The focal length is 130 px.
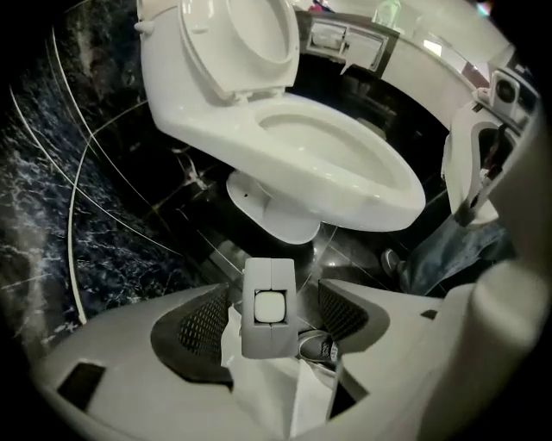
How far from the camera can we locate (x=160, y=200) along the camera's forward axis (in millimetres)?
502

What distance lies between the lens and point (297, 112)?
1.052 feet

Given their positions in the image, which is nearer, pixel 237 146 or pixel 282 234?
pixel 237 146

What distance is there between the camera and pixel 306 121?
0.346 m

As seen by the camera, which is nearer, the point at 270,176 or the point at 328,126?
the point at 270,176

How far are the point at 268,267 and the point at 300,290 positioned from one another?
0.415m

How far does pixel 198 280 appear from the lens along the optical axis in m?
0.312

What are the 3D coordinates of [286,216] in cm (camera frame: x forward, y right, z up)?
(44.4, 4.4, 0.6)

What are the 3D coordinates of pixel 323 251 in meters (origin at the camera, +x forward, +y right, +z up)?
(0.497, 0.197, -0.135)

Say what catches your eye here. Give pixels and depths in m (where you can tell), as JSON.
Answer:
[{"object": "shoe", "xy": [316, 345]}, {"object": "square inset", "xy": [270, 311], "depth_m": 0.073}]

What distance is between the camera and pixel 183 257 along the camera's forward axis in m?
0.359

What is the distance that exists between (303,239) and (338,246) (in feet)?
0.546

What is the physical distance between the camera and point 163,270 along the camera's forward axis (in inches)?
7.30

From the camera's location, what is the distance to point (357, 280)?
0.451 metres

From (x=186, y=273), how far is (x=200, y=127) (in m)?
0.327

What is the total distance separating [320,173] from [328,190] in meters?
0.023

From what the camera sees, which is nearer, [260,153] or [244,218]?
[260,153]

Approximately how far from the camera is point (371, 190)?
14.6cm
